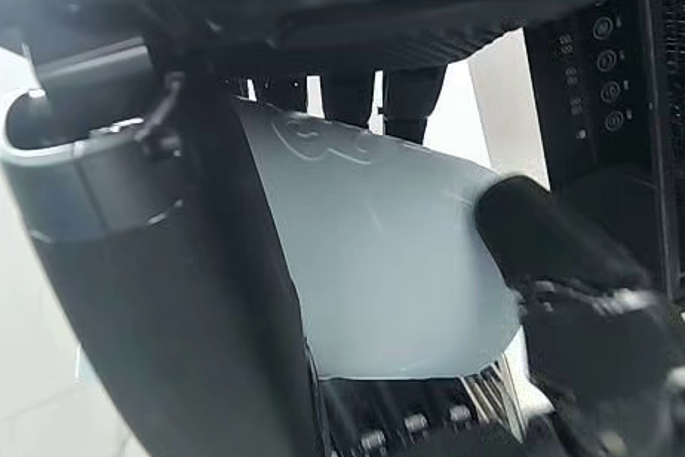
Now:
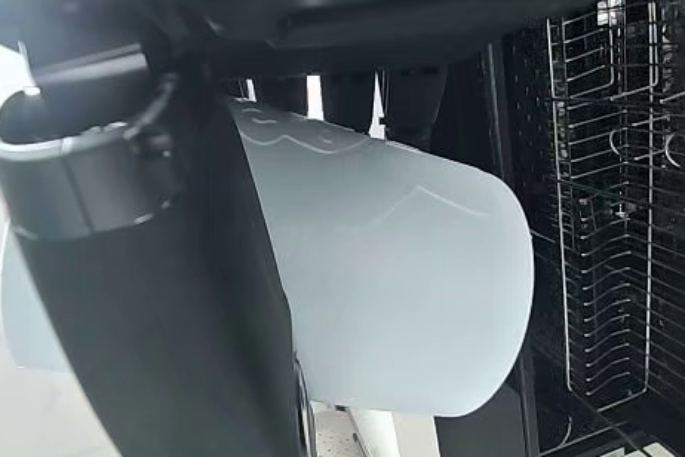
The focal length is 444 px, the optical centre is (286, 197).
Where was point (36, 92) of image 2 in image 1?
on the gripper
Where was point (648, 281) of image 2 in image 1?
out of view
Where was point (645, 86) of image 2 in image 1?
out of view
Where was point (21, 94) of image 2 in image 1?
on the gripper
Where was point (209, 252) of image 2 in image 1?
on the gripper
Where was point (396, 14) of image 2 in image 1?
on the gripper
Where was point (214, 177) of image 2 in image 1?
on the gripper
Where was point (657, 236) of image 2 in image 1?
out of view
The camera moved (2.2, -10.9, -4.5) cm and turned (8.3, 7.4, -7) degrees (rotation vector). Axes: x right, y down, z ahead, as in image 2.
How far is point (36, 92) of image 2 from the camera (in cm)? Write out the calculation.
Match in image 1: it moves with the camera, so can't triangulate
Depth ≈ 6.0 cm
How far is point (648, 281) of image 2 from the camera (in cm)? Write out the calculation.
Match in image 1: out of view, so can't triangulate
Depth ≈ 44.1 cm
